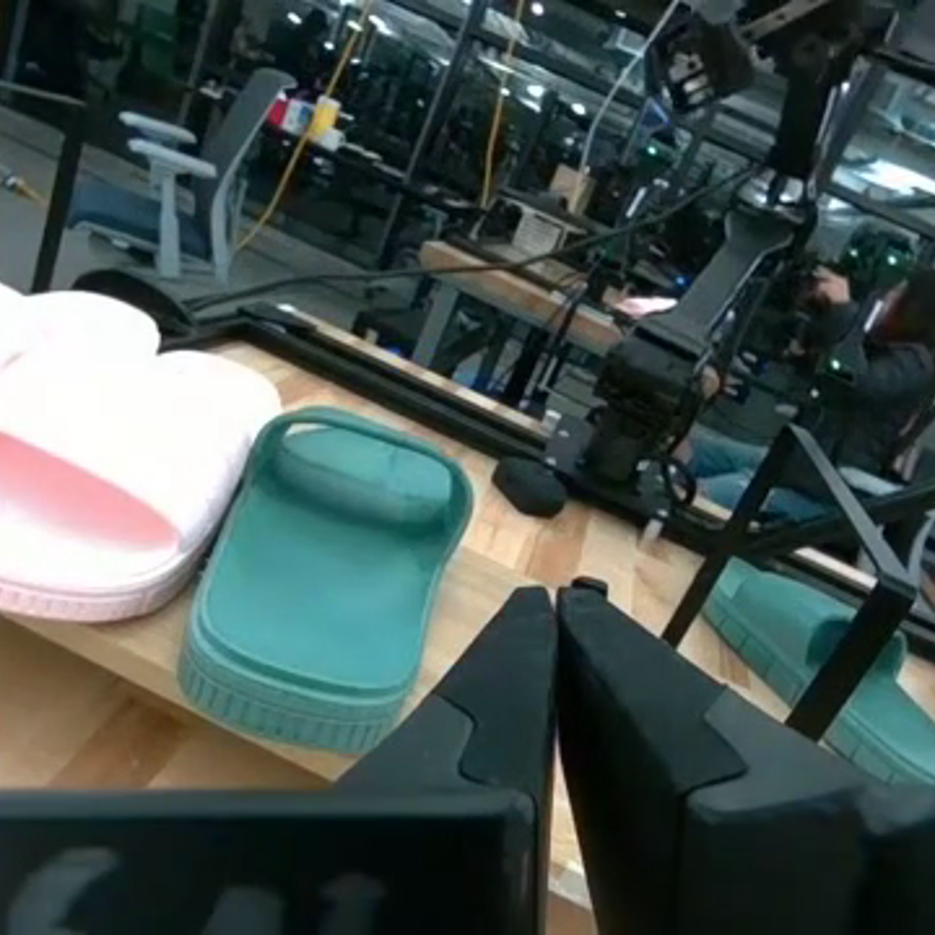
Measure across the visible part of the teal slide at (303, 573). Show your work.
Real size ~ 7.9 cm
Opposite edges: (218, 545), (427, 615)
Size in pixels = sqrt((427 - 218)**2 + (615 - 545)**2) = 220 px
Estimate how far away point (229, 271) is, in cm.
271.8
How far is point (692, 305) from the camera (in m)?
0.72
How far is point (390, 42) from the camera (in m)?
3.18
